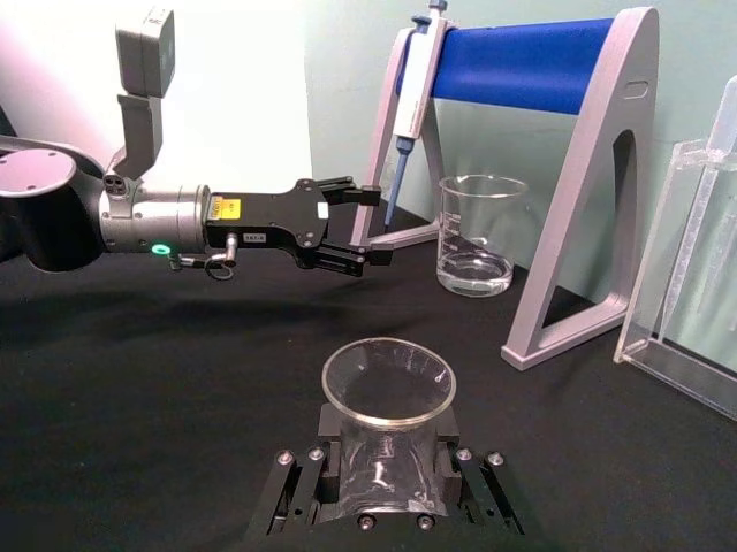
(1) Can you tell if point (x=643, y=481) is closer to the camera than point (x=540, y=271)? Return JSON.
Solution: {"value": true}
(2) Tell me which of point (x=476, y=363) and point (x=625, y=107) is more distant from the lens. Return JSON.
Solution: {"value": "point (x=476, y=363)"}
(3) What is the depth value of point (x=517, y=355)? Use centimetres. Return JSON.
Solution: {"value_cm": 38.2}
